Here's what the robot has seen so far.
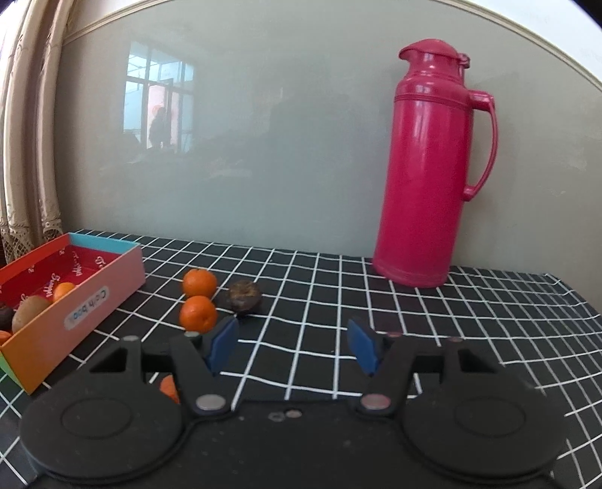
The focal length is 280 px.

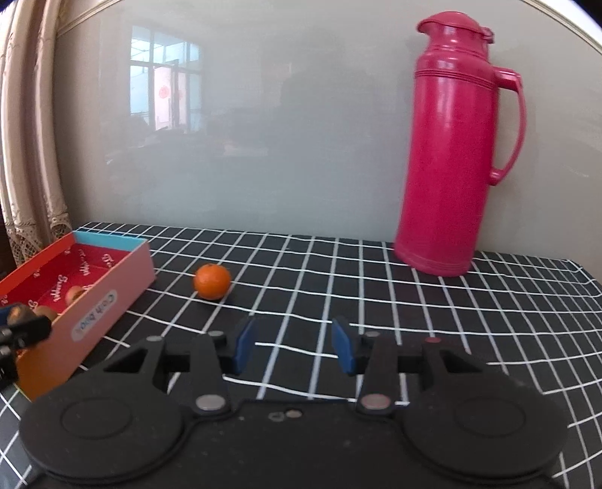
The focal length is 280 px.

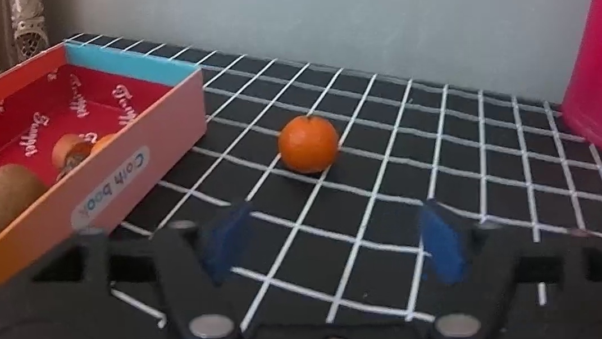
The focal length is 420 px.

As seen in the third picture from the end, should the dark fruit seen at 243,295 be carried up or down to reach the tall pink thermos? up
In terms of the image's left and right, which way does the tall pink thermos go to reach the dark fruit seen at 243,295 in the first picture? left
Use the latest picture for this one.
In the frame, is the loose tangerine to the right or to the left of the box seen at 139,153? right
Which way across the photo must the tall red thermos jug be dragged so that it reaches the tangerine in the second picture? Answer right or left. left
